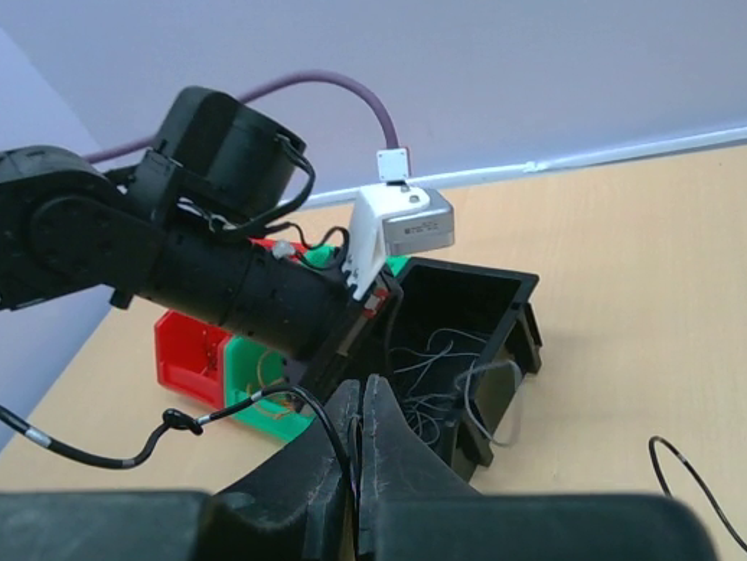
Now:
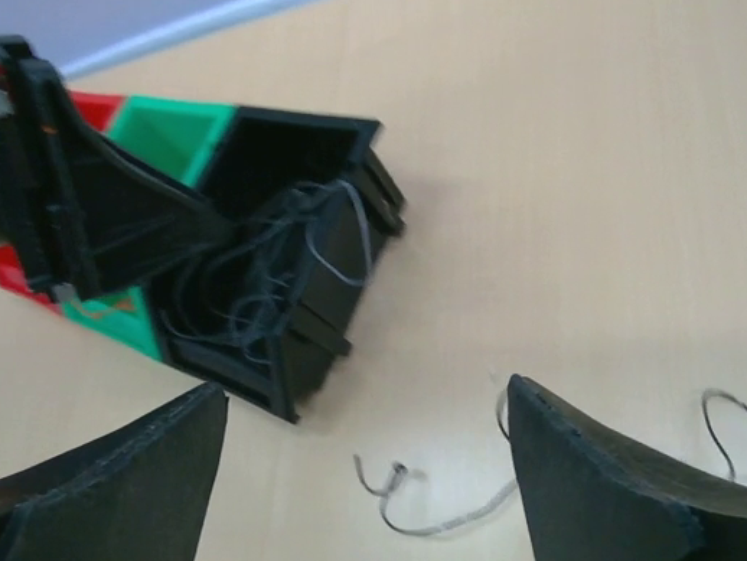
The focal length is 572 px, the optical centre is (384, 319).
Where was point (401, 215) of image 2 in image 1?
[540, 356]
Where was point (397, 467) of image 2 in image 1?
hidden
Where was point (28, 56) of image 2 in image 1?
moved
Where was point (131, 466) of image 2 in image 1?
on the gripper
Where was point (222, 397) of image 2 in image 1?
on the gripper
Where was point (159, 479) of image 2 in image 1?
on the gripper
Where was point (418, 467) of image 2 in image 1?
hidden
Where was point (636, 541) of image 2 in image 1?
on the gripper
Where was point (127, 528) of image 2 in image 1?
on the gripper
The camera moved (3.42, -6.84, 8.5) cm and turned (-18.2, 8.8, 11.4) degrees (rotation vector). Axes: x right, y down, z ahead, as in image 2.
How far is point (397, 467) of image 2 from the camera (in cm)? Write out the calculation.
Same point in image 1: hidden, so can't triangulate
Estimated depth ≈ 33.0 cm
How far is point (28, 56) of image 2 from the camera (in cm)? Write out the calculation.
Same point in image 1: it moved, so can't triangulate
Estimated depth ≈ 22.8 cm
